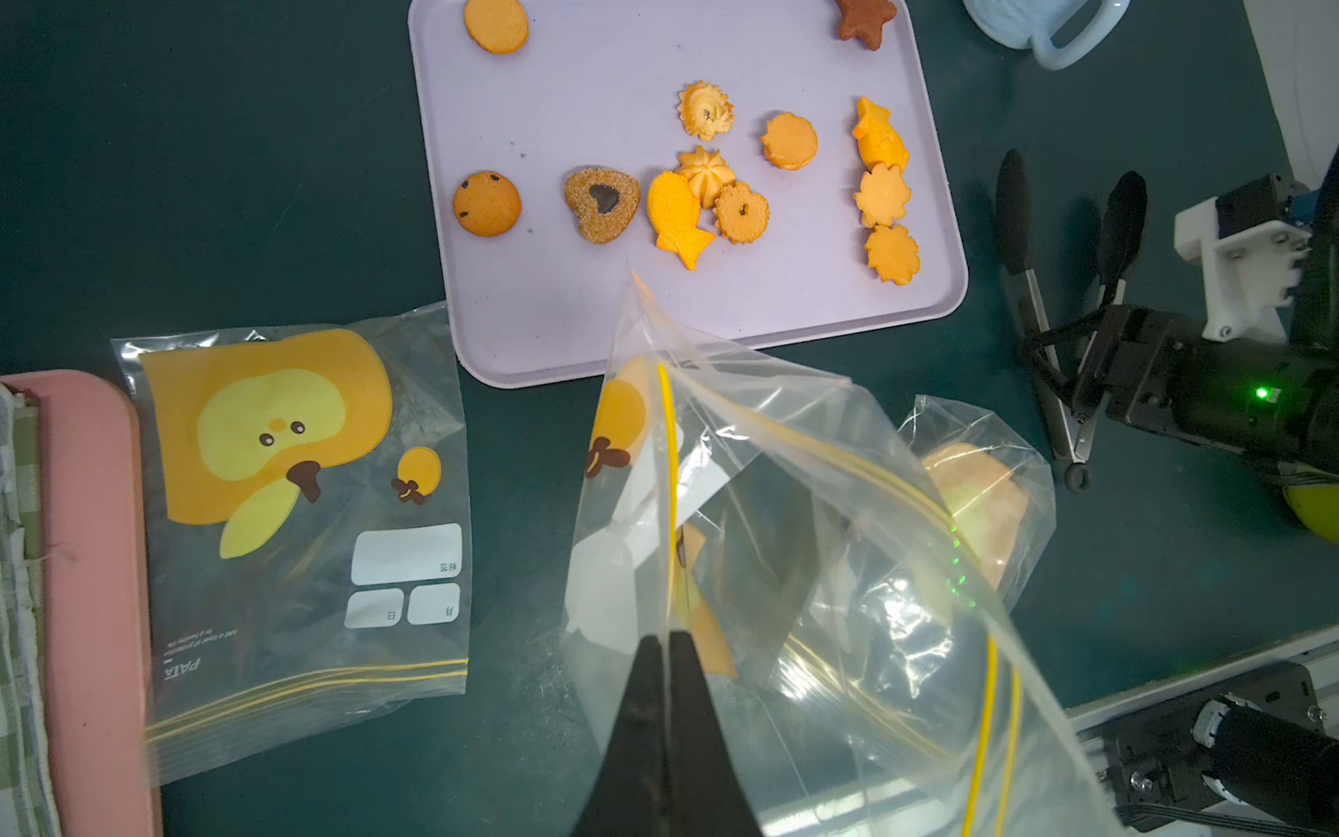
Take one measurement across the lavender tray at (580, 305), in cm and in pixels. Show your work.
Physical size: about 38.2 cm
Opposite edges: (433, 198), (934, 127)
Size in the image = sqrt((934 - 433)^2 + (198 - 127)^2) = 506 px
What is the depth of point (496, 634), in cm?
28.8
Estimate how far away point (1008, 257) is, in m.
0.363
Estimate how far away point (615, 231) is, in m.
0.320
